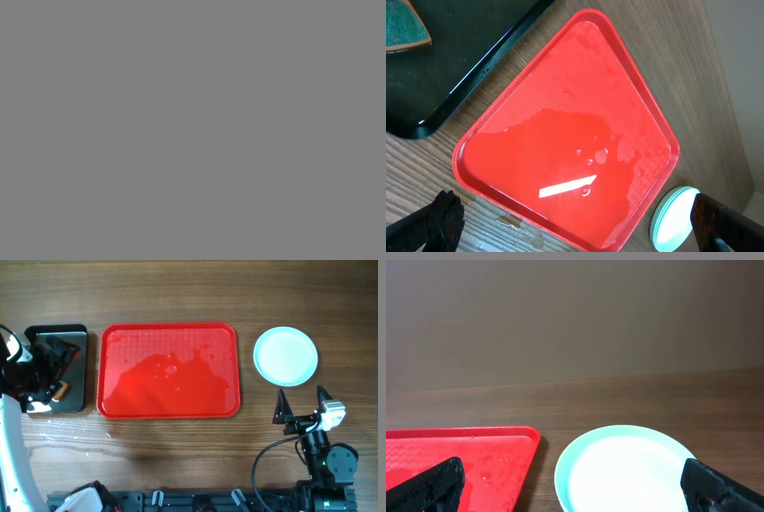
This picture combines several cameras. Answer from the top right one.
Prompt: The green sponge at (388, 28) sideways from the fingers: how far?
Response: left 6 inches

